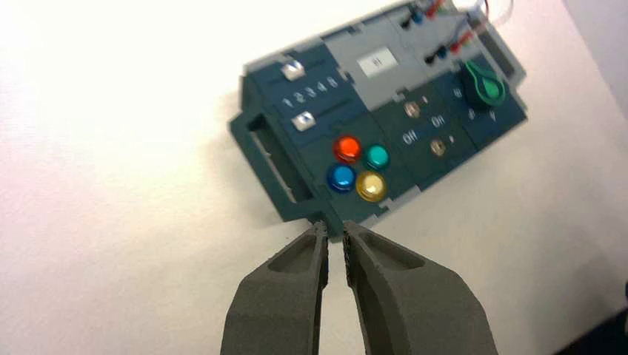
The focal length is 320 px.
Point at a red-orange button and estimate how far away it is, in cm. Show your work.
Pixel: (347, 148)
Endpoints: (333, 149), (360, 149)
Apparent size = 360 − 333 = 27 px
Actual size ≈ 2.8 cm
Depth = focal length × actual size / apparent size = 320 × 2.8 / 27 = 33.2 cm
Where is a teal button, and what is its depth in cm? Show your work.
Pixel: (378, 158)
Endpoints: (365, 157), (389, 157)
Apparent size = 389 − 365 = 24 px
Actual size ≈ 2.6 cm
Depth = focal length × actual size / apparent size = 320 × 2.6 / 24 = 34.7 cm
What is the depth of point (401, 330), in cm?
7.2
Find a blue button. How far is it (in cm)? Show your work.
Pixel: (341, 175)
Endpoints: (327, 178), (355, 178)
Apparent size = 355 − 327 = 28 px
Actual size ≈ 2.8 cm
Depth = focal length × actual size / apparent size = 320 × 2.8 / 28 = 32.0 cm
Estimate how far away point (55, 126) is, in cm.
36.8
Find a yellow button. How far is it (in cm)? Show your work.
Pixel: (369, 184)
Endpoints: (371, 171), (371, 201)
Apparent size = 201 − 171 = 30 px
Actual size ≈ 3.1 cm
Depth = focal length × actual size / apparent size = 320 × 3.1 / 30 = 33.1 cm
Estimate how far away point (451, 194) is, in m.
0.461
